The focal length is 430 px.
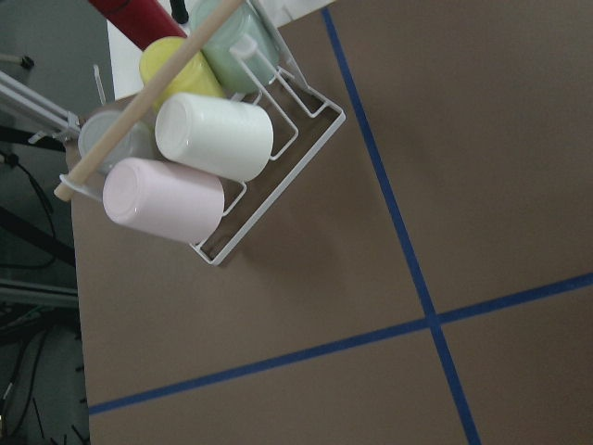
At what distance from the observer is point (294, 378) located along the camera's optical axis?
16.73 inches

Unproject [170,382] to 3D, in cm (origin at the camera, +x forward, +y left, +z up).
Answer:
(46.5, 13.6, -17.0)

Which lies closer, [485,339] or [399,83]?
[485,339]

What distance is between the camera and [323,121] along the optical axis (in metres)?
0.478

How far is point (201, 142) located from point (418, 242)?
0.733ft

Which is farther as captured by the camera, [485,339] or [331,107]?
[331,107]

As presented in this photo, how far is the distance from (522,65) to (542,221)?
6.32 inches

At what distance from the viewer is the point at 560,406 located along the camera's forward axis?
352 millimetres

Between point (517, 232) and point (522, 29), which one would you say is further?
point (522, 29)

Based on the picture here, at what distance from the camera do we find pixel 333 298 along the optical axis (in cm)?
43.2

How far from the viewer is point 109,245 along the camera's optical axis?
0.536 metres

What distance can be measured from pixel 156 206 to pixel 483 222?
0.295 meters

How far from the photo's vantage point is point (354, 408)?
0.401 meters

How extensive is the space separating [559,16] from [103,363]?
24.19 inches

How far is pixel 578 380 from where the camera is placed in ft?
1.155

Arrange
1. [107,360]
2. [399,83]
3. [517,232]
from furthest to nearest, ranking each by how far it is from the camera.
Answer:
[107,360], [399,83], [517,232]

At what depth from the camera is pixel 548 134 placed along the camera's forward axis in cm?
40.5

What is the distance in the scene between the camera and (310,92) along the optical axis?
1.603ft

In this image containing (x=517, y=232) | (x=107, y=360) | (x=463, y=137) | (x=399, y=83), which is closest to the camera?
(x=517, y=232)

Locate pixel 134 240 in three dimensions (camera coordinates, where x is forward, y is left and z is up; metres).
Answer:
(0.525, 0.198, -0.019)

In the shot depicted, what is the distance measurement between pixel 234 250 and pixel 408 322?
199 mm

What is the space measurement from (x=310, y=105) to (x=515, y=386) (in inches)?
13.54

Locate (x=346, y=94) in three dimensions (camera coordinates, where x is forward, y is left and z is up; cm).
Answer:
(48.2, -5.6, 14.6)
